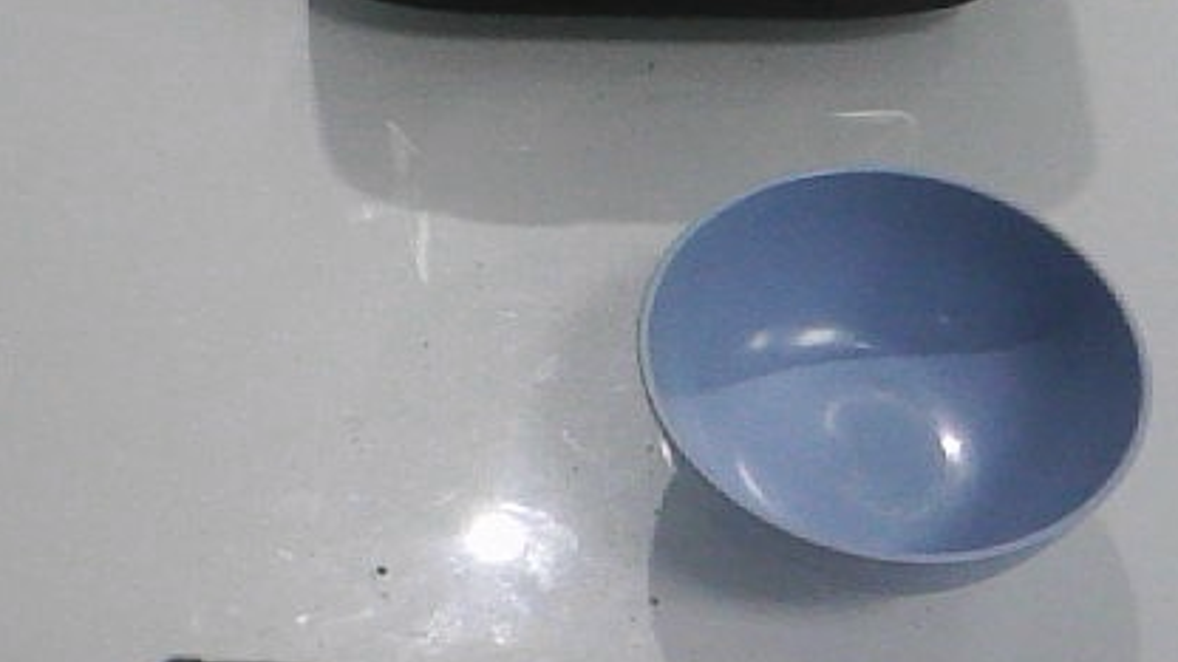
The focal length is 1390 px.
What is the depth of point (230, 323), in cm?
45.1
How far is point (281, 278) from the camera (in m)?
0.46
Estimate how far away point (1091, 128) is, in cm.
50.2
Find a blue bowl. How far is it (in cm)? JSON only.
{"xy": [882, 355], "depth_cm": 43.2}
